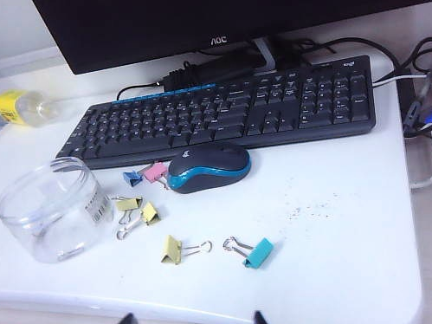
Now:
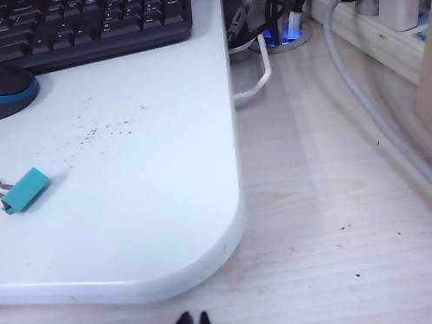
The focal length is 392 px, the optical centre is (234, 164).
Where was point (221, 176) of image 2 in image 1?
[405, 270]
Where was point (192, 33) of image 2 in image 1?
[374, 128]
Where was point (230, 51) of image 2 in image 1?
[404, 141]
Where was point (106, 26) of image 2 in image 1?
[303, 118]
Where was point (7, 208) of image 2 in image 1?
[247, 263]
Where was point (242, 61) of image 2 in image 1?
[410, 145]
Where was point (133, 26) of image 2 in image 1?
[326, 120]
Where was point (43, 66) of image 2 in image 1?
[255, 144]
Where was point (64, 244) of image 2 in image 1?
[288, 300]
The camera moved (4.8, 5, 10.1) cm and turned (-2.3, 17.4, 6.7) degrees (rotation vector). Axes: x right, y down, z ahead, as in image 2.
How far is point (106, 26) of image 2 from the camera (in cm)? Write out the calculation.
Match in image 1: (303, 118)
Lens distortion: small
Without the rotation = (303, 118) rotated by (2.3, -17.4, -6.7) degrees = (176, 101)
Shift in y = 101 − 26 = 75 px
Pixels from centre = 101 − 164 = -63 px
Depth = (focal length × move down − pixels from centre × move ahead) ÷ shift = (392 × 5 − (-63) × 10.1) ÷ 75 = (1960 − (-636.3)) ÷ 75 = 2596.3 ÷ 75 = 34.6 cm
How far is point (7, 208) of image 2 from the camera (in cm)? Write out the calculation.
Match in image 1: (247, 263)
Lens distortion: small
Without the rotation = (247, 263) rotated by (2.3, -17.4, -6.7) degrees = (137, 254)
Shift in x = 137 − 7 = 130 px
Pixels from centre = 137 − 234 = -97 px
Depth = (focal length × move right − pixels from centre × move ahead) ÷ shift = (392 × 4.8 − (-97) × 10.1) ÷ 130 = (1881.6 − (-979.7)) ÷ 130 = 2861.3 ÷ 130 = 22.0 cm
